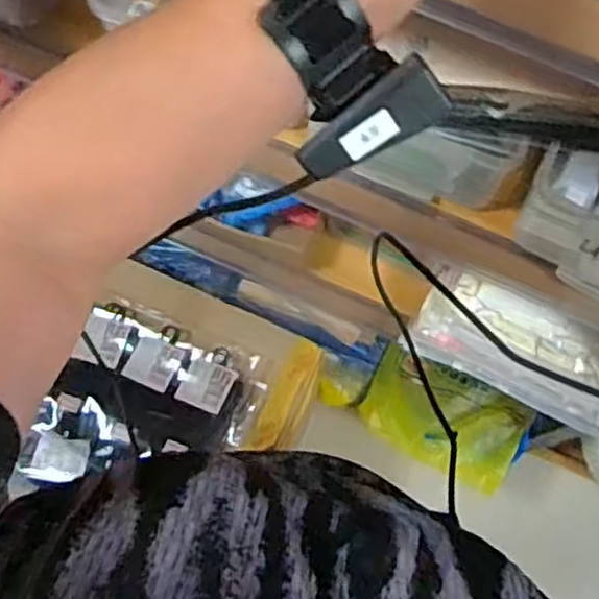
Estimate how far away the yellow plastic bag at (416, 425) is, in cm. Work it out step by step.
Edge pixels: (370, 378), (517, 453)
Real size ≈ 27.6 cm
Size in the image = √((517 − 370)² + (453 − 378)²) = 165 px
Focal length ≈ 760 px
Depth = focal length × real size ÷ size in the image = 760 × 27.6 ÷ 165 = 127.1 cm
